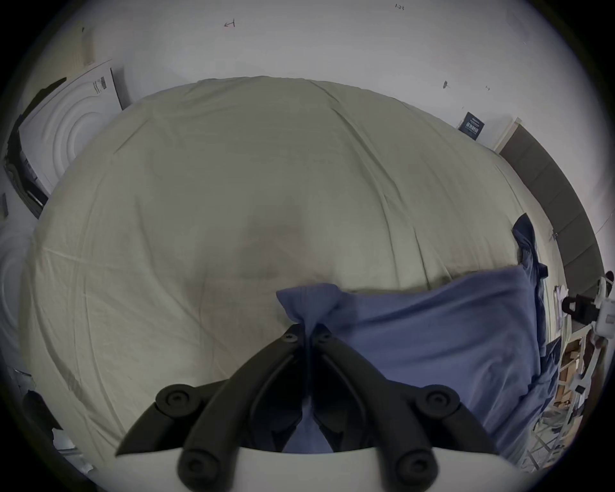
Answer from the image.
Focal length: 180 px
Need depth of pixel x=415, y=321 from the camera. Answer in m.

0.13m

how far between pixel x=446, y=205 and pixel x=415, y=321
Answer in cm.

18cm

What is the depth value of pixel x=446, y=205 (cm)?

21cm

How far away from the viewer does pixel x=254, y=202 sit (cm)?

16cm

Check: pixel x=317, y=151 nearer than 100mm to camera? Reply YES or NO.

NO

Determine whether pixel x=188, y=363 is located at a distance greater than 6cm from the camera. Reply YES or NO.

YES

